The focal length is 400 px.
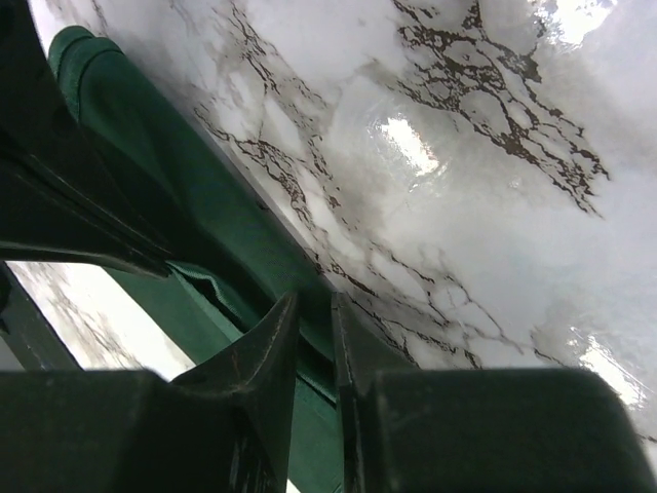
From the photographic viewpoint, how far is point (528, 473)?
0.029 m

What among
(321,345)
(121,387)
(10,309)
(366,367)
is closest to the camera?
(121,387)

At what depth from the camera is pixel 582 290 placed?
0.360 ft

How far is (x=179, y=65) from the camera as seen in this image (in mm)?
160

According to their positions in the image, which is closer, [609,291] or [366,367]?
[366,367]

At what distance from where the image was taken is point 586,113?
0.095 metres

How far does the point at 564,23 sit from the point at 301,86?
0.077 m

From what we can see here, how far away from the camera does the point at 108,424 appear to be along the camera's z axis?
33 mm

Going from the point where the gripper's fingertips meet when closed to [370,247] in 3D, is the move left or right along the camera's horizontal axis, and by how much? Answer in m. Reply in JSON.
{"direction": "right", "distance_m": 0.020}

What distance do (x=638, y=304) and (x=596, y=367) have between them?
0.023 m

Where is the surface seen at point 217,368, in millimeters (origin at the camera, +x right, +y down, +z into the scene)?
(-23, 24, 81)

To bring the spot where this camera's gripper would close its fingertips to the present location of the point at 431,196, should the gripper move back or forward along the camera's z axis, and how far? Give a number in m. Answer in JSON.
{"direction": "back", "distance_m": 0.025}

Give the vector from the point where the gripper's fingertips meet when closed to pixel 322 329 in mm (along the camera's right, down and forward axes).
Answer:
(3, 12, 8)

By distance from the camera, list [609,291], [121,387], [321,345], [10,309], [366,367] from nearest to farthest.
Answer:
[121,387] → [366,367] → [609,291] → [321,345] → [10,309]

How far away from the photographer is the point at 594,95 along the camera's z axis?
0.093m

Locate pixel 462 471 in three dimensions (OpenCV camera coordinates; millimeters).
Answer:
(10, 16, 29)

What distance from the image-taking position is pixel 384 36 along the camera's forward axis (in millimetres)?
114

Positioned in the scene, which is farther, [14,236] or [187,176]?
[187,176]

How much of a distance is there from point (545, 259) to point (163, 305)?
18.6cm

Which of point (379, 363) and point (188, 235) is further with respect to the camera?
point (188, 235)

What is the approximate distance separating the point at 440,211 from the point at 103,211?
0.339ft

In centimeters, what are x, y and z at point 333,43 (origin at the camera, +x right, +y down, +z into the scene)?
(0.1, -6.3, 12.3)

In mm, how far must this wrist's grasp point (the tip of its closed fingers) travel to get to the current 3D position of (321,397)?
47

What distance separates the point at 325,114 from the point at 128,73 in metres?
0.094

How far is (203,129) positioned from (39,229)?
8.0 centimetres

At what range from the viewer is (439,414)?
3.2 cm

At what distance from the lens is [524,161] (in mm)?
106
